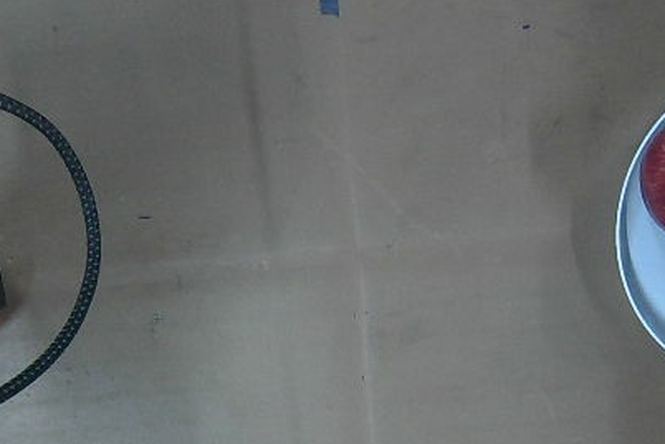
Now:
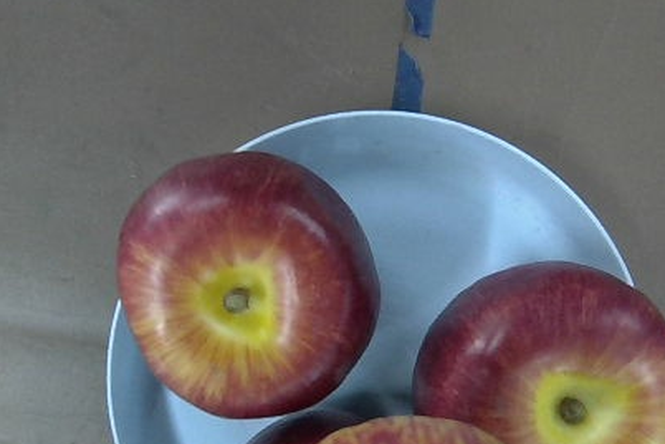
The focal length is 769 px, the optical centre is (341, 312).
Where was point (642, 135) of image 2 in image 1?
out of view
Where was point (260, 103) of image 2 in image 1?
[663, 71]
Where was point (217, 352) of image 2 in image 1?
out of view
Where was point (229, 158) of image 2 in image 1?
out of view
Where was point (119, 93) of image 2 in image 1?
[575, 83]
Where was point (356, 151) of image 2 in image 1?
out of view
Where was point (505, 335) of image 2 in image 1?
out of view
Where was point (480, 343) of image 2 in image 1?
out of view
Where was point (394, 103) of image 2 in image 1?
out of view
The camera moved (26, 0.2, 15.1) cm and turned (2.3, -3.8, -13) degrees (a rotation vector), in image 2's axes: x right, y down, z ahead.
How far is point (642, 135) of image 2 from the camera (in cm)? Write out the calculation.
Same point in image 1: out of view, so can't triangulate
Estimated depth: about 26.0 cm
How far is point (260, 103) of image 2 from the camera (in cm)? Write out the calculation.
Same point in image 1: (663, 71)
Lens distortion: small
Without the rotation = (663, 71) rotated by (-2.3, 3.8, 13) degrees = (765, 183)
Shift in x = 765 - 260 = 505 px
Pixels from centre = 765 - 341 = 424 px
Depth = (focal length * move right - pixels from centre * move ahead) / shift = (769 * 26 - 424 * 15.1) / 505 = (19994 - 6402.4) / 505 = 13591.6 / 505 = 26.9 cm
